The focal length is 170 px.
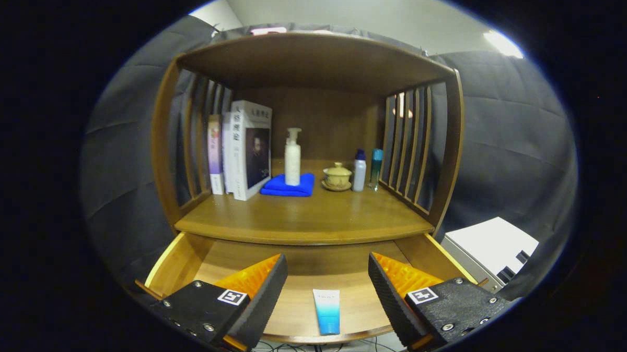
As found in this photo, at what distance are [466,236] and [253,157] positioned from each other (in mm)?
741

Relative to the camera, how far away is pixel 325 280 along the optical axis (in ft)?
0.925

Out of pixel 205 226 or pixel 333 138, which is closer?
pixel 205 226

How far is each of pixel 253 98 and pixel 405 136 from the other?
0.497 m

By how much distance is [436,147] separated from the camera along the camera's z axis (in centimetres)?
96.8

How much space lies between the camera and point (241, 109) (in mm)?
331

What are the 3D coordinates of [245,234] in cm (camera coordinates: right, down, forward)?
(-11.4, 11.0, 25.2)

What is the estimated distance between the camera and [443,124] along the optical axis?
0.866 meters

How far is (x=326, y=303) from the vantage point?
213 millimetres

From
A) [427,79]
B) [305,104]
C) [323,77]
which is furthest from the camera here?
[305,104]

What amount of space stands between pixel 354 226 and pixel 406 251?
0.184m

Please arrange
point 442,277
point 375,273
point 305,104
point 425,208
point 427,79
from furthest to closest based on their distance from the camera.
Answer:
point 425,208 → point 305,104 → point 427,79 → point 442,277 → point 375,273

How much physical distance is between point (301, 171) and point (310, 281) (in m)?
0.404

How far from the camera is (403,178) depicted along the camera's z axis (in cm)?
43.9

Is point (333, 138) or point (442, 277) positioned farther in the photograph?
point (333, 138)

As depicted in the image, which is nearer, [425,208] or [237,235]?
[237,235]

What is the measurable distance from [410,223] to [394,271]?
243 millimetres

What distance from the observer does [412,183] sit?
0.400m

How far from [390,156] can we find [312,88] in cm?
37.2

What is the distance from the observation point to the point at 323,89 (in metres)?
0.514

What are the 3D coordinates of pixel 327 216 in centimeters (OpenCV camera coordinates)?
(2.8, 9.3, 33.1)

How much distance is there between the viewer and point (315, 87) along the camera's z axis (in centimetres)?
50.2

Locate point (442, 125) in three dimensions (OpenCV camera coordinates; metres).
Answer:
(0.868, -0.412, 0.873)
